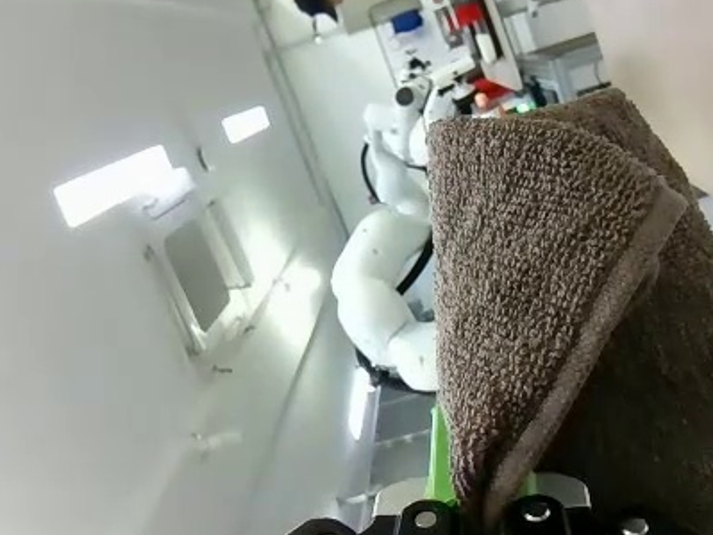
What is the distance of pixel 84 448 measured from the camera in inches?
84.10

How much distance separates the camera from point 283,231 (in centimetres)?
470.3

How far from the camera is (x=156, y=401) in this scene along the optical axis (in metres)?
2.65

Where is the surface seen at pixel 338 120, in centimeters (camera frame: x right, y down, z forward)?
(-16.3, -133.8, 585.1)

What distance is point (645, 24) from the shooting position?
75.9cm

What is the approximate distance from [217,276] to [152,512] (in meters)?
1.48

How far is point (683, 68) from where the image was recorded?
2.273ft

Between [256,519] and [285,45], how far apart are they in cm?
409.3

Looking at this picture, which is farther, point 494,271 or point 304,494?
point 304,494

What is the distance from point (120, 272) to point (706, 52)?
8.215ft

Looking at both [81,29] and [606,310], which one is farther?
[81,29]

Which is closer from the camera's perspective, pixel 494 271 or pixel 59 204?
pixel 494 271

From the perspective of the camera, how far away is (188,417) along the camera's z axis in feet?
9.34

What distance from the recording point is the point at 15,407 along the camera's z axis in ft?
6.17

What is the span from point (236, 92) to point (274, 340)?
1.88 meters

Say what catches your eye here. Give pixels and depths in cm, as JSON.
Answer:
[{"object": "brown towel", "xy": [595, 339], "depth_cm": 10.8}]

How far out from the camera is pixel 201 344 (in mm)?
3129

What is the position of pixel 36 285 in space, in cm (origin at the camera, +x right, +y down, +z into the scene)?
(-114.7, 6.9, 215.0)
